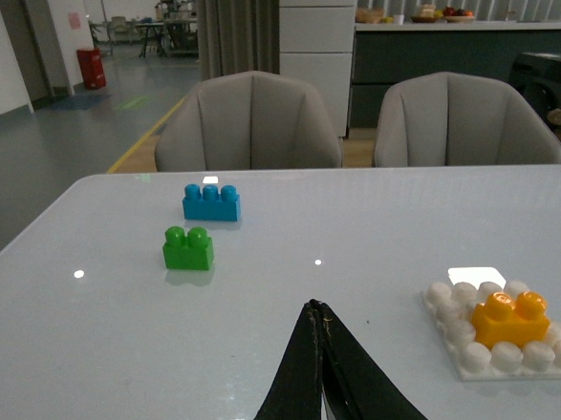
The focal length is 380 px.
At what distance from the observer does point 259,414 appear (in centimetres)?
6.3

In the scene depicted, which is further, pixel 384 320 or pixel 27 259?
pixel 27 259

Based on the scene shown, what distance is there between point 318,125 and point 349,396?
982 mm

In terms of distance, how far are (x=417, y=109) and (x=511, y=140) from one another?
0.933 ft

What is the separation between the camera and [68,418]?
1.111 ft

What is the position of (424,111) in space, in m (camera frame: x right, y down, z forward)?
(0.406, -0.278, 1.089)

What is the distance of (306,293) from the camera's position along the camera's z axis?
49.6cm

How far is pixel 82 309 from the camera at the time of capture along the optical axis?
46.6cm

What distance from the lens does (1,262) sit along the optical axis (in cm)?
55.8

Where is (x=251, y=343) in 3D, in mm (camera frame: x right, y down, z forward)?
(-32, 148, 418)

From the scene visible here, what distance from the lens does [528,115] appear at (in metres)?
1.07

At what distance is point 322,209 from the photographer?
705mm

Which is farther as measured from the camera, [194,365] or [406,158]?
[406,158]

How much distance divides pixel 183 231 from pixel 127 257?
11.2cm

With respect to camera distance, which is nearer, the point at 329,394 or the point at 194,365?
the point at 329,394

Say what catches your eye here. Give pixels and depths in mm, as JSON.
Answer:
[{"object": "yellow block", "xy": [510, 317], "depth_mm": 387}]

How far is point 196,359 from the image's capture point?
0.40 meters

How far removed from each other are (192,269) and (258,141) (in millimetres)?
591
